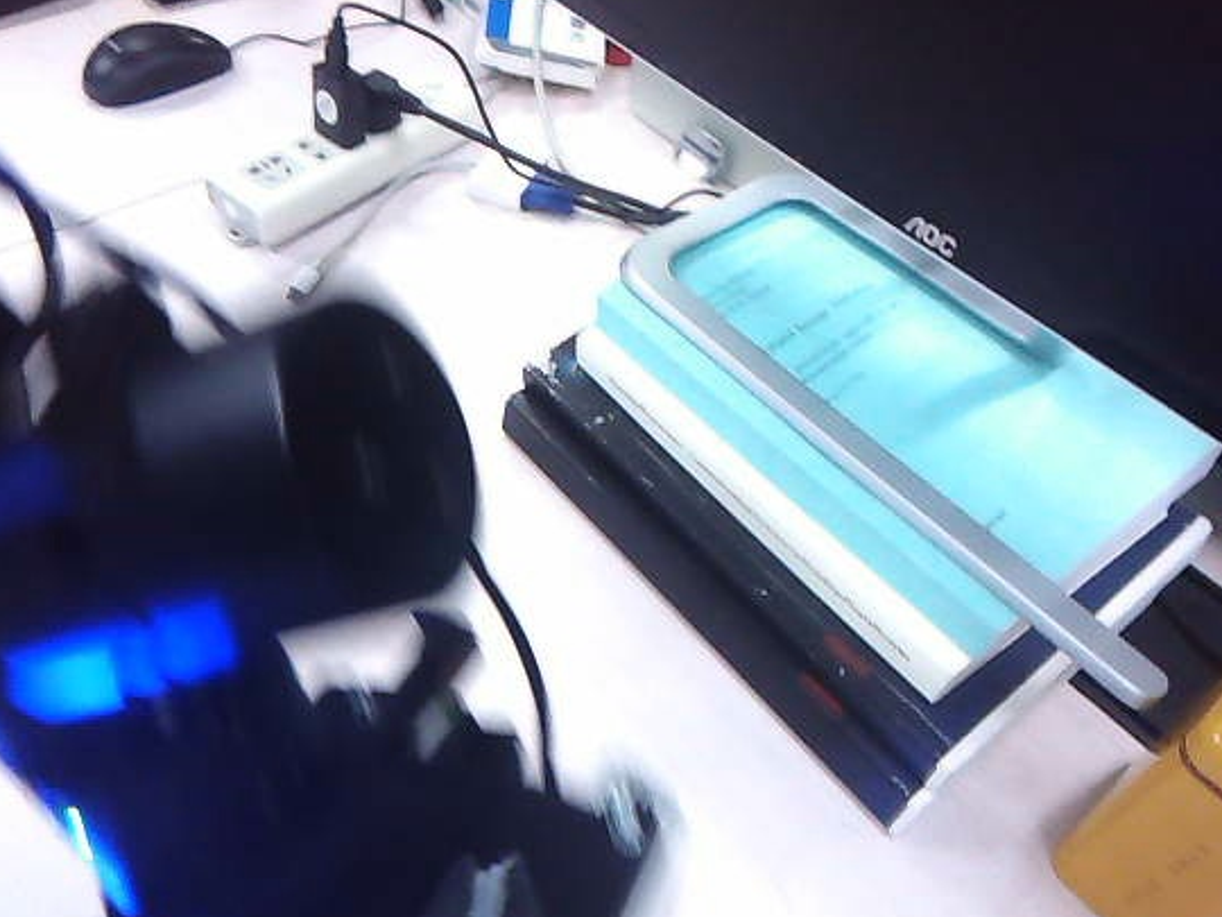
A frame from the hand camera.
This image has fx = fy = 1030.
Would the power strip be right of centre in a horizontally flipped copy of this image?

Yes.

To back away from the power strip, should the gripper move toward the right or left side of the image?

Right.

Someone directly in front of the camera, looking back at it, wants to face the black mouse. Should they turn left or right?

Right.

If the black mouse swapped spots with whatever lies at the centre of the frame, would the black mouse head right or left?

Right.

